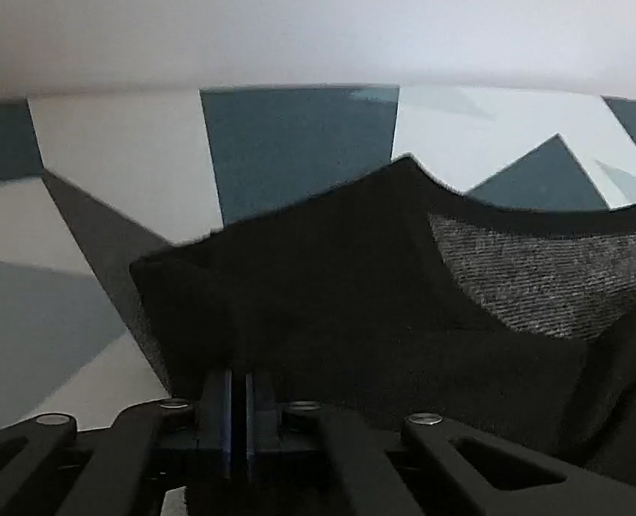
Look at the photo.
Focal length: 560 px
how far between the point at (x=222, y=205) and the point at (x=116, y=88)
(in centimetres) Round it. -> about 11 cm
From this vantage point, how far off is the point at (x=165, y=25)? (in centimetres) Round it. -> about 26 cm
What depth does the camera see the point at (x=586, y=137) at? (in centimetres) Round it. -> about 30 cm
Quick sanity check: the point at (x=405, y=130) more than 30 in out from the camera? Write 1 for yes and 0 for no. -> 0
